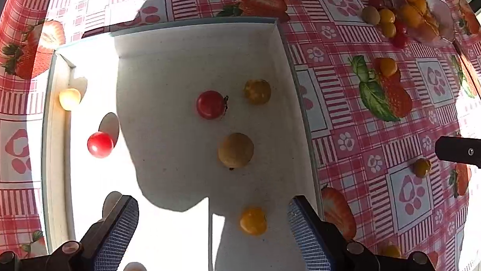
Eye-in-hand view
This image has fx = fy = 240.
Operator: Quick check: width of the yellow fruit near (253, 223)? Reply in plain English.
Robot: It measures about 2.0 cm.
